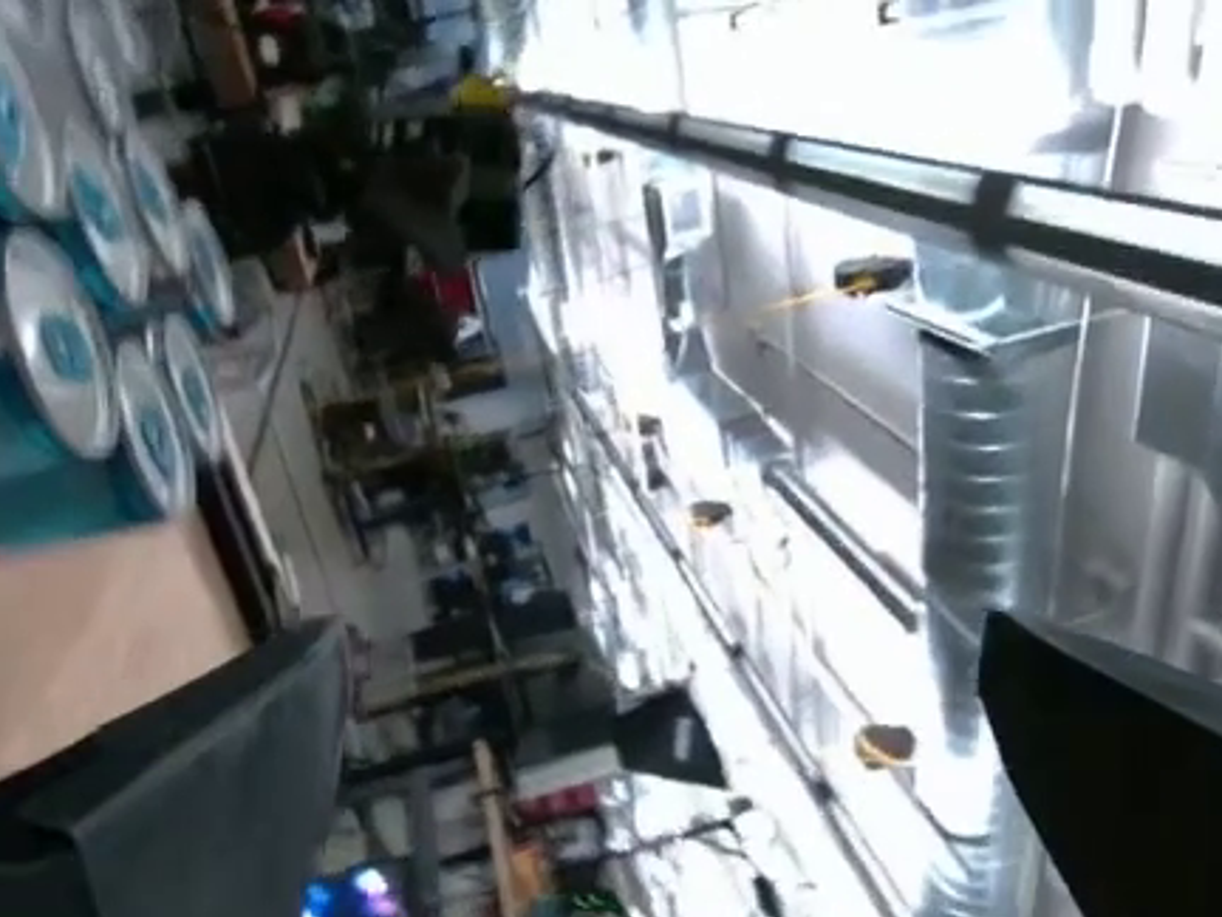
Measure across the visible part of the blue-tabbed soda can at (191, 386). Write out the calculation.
Physical span ~ 4.8 cm
Opposite edges: (163, 321), (222, 456)
Apparent span = sqrt((222 - 163)**2 + (456 - 321)**2) = 147 px
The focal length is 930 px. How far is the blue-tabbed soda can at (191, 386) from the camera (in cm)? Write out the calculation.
Depth = focal length * physical span / apparent span = 930 * 4.8 / 147 = 30.4 cm
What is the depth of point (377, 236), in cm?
57.0
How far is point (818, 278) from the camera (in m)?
3.696
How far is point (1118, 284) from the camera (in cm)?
154.4
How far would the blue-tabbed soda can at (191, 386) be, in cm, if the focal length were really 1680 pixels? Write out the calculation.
Depth = focal length * physical span / apparent span = 1680 * 4.8 / 147 = 54.9 cm
